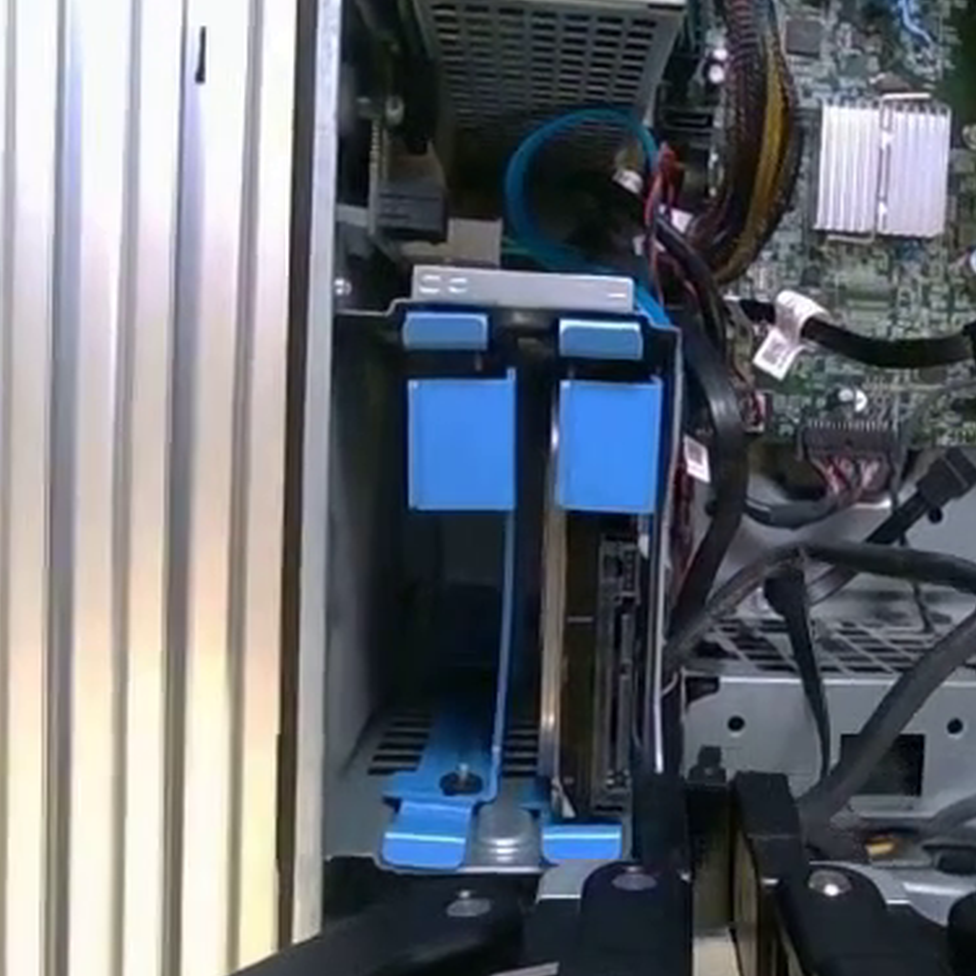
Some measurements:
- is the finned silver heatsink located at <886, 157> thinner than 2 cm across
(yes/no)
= no
